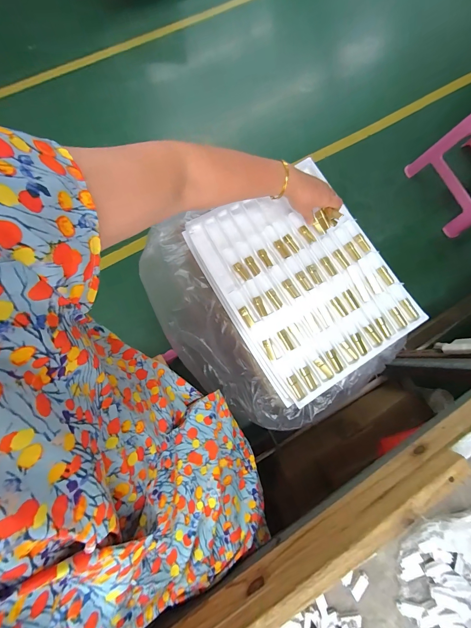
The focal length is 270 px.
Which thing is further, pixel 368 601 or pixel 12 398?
pixel 368 601

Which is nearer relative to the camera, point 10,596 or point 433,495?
point 10,596

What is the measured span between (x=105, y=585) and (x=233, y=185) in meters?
0.413

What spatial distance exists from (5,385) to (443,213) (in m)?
1.449

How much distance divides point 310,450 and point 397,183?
1.089 metres

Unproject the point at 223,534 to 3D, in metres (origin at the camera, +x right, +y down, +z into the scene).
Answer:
(-0.015, 0.297, 0.404)

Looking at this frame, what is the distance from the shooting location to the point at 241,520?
426 mm

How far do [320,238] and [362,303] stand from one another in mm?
149

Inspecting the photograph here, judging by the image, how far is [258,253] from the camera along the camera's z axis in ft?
1.739

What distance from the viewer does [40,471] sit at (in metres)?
0.168

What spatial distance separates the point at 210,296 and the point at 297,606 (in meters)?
0.449

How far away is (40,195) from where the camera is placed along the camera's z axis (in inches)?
5.97

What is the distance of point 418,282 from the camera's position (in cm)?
104.8

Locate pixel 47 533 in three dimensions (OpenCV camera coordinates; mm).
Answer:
(-108, 125, 173)

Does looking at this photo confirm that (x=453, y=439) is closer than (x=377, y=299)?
Yes

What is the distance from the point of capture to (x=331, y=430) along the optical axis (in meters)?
0.771

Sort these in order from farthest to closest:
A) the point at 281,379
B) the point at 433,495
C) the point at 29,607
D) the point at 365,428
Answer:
the point at 365,428 → the point at 281,379 → the point at 433,495 → the point at 29,607

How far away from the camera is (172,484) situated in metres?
0.356

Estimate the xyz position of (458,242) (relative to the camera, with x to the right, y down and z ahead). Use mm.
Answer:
(919, -302, 1088)

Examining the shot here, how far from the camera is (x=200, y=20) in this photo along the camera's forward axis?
128.8 centimetres

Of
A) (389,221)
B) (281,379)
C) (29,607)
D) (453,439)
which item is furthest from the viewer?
(389,221)

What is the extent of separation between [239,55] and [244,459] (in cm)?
192.0

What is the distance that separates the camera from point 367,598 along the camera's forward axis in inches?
12.71
